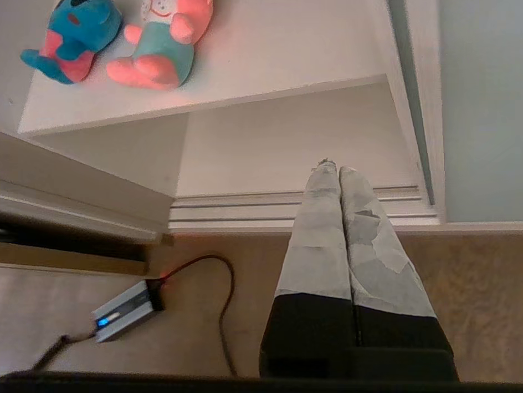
[request] Which one is farther, camera-wise: the toy at column 86, row 17 or the grey charger box? Reply in plain English.
[reply] I'd go with the grey charger box.
